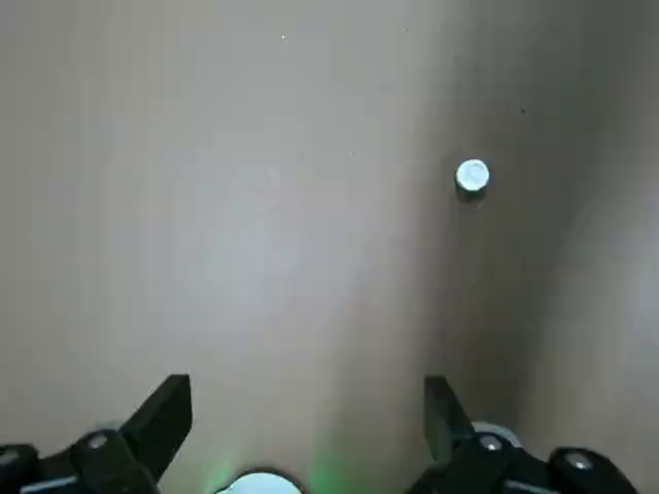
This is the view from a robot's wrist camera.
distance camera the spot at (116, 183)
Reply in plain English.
Its depth is about 583 mm.

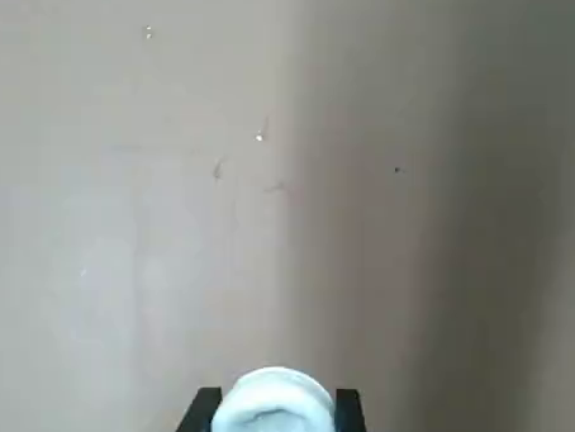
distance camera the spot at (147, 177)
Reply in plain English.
Its depth is about 346 mm.

